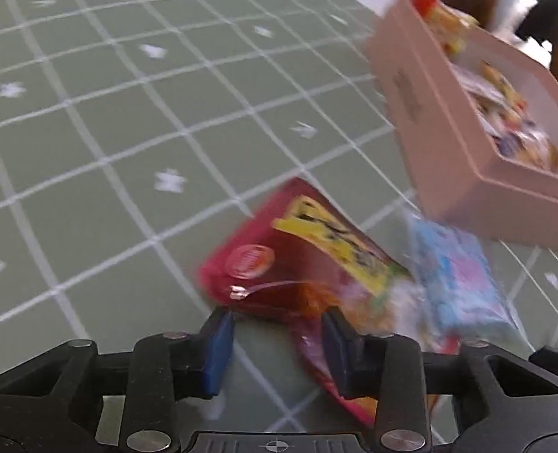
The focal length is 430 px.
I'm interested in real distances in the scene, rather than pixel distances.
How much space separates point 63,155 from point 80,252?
0.183 ft

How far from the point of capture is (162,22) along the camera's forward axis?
0.282 metres

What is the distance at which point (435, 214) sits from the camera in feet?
0.822

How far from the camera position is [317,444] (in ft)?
0.201

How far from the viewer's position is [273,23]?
13.07 inches

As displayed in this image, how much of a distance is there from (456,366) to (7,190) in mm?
192

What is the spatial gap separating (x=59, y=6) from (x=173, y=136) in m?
0.157

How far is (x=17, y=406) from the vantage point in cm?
6.2

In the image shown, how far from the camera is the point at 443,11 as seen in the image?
0.312 metres

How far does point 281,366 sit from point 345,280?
4.5 centimetres

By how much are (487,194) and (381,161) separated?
0.248ft

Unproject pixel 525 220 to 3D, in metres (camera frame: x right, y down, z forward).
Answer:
(0.165, -0.003, 0.255)

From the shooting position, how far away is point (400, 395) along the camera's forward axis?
0.075 metres

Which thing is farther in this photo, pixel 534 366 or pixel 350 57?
pixel 350 57

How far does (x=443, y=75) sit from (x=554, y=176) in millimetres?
96

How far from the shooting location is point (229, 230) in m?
0.205

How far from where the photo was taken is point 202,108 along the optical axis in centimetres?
24.4

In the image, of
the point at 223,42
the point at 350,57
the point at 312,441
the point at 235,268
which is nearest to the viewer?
the point at 312,441

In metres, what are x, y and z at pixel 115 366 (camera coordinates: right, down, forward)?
(-0.037, 0.032, 0.089)

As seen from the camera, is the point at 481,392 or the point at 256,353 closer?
the point at 481,392

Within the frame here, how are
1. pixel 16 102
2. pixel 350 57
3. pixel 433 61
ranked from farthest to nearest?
pixel 350 57 → pixel 433 61 → pixel 16 102

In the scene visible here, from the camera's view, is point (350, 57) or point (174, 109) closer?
point (174, 109)

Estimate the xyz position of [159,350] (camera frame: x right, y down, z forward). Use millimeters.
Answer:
(-27, 28, 92)
